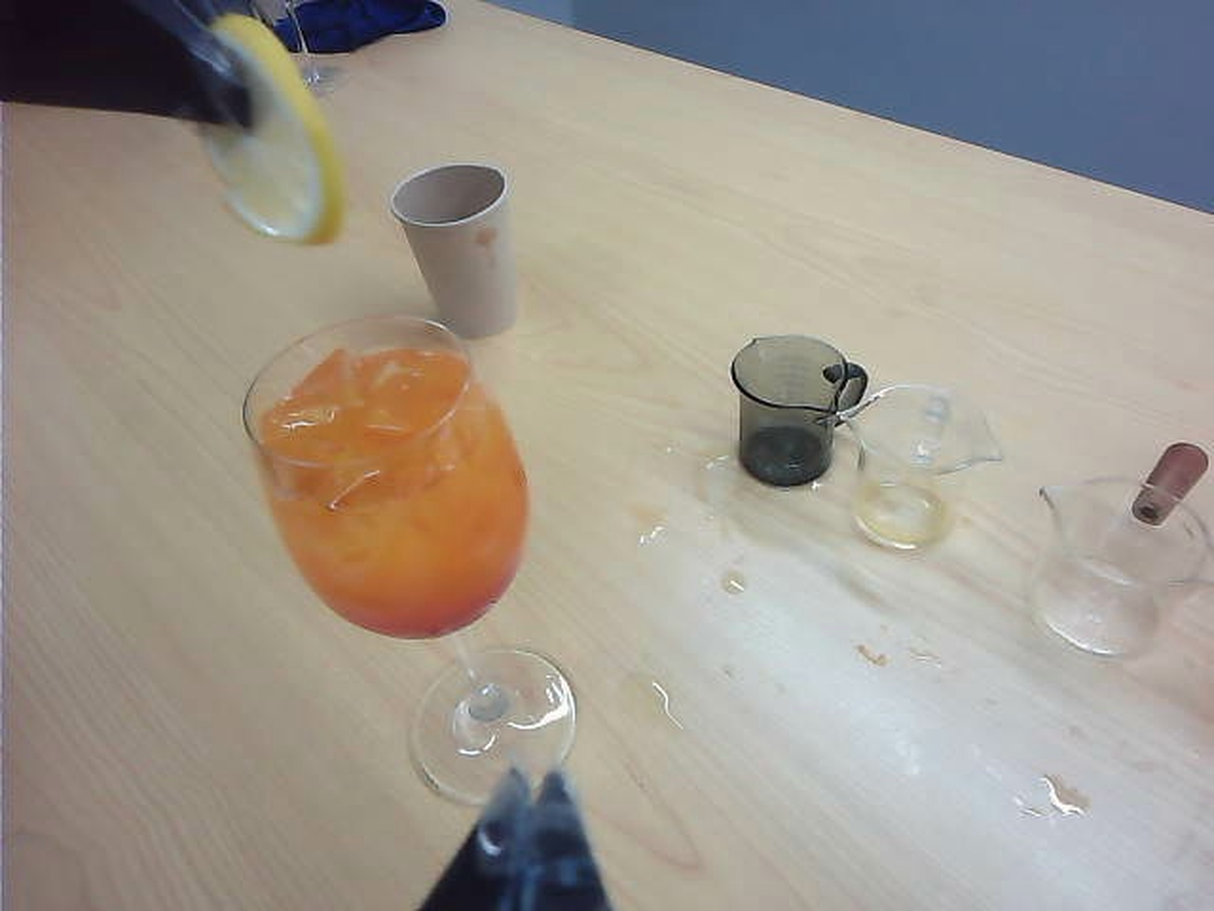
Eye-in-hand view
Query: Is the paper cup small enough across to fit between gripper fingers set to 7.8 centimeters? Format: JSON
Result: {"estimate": true}
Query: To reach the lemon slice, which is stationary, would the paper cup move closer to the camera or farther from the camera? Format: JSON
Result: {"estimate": "closer"}
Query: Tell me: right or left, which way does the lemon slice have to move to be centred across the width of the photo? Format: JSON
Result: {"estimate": "right"}
